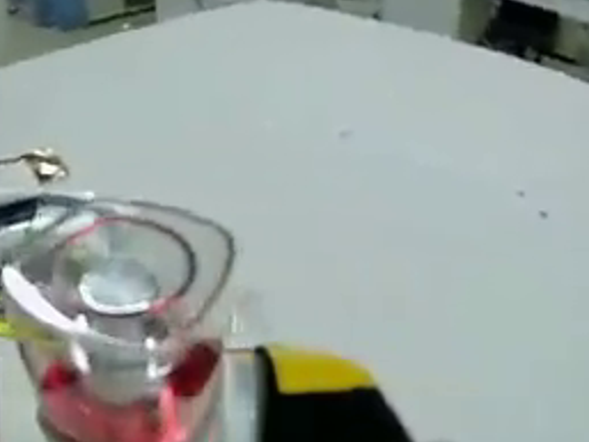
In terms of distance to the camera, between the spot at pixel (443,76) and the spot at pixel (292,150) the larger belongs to the spot at pixel (443,76).
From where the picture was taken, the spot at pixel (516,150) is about 52.9 centimeters away.
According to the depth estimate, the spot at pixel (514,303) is 32.7 centimeters from the camera.
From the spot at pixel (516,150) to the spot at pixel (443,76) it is 22.8 centimeters.
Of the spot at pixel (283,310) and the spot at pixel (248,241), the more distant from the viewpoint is the spot at pixel (248,241).
